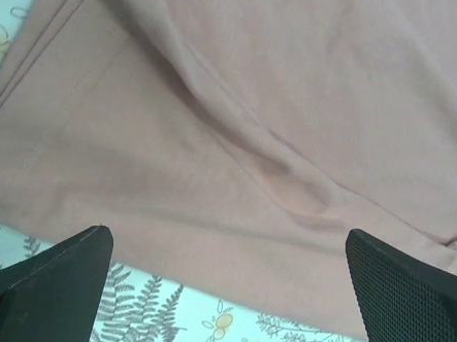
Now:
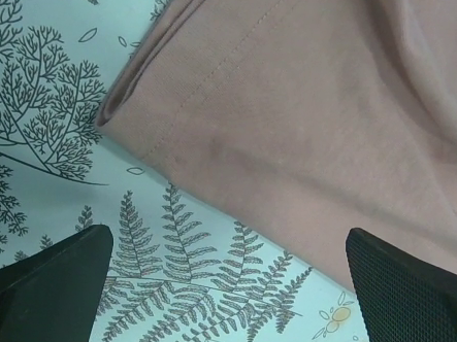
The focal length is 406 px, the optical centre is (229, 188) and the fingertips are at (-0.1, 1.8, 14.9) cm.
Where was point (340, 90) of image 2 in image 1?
[162, 133]
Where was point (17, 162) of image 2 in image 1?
out of view
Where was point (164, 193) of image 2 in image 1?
[24, 244]
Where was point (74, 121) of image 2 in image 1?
out of view
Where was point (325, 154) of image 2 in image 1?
[161, 187]
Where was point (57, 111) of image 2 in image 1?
out of view
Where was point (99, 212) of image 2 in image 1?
out of view
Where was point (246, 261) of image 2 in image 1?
[117, 290]
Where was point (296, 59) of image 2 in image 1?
[115, 115]
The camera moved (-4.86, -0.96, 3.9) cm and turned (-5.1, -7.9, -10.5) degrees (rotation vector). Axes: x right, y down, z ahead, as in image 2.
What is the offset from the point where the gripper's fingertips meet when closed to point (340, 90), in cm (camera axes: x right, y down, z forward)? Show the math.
In image 1: (162, 133)
Lens distortion: small
Corrected for the turn = (162, 133) rotated by (5.1, 7.9, 10.5) degrees = (232, 90)
Shift in x = 232 - 340 = -108 px
Pixels from centre = 232 - 229 = 3 px
Depth = (focal length * move right - pixels from centre * move ahead) / shift = (406 * (-4.86) - 3 * 3.9) / (-108) = (-1973.16 - 11.7) / (-108) = -1984.86 / (-108) = 18.4 cm
Right of the camera = (x - centre x) * depth / focal length = (340 - 229) * 18.4 / 406 = 5.0 cm
Down from the camera = (y - centre y) * depth / focal length = (90 - 188) * 18.4 / 406 = -4.4 cm
From the fingertips = (right, down, depth) - fingertips = (5.0, -4.4, 18.4) - (-0.1, 1.8, 14.9) = (5.1, -6.2, 3.5) cm
Between the fingers? no
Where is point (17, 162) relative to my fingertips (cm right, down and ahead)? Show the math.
In image 1: out of view, so can't triangulate
Estimated depth: about 15.0 cm
Right of the camera = (x - centre x) * depth / focal length = (17 - 229) * 15.0 / 406 = -7.8 cm
Down from the camera = (y - centre y) * depth / focal length = (162 - 188) * 15.0 / 406 = -1.0 cm
From the fingertips = (right, down, depth) - fingertips = (-7.8, -1.0, 15.0) - (-0.1, 1.8, 14.9) = (-7.7, -2.8, 0.1) cm
Between the fingers? no
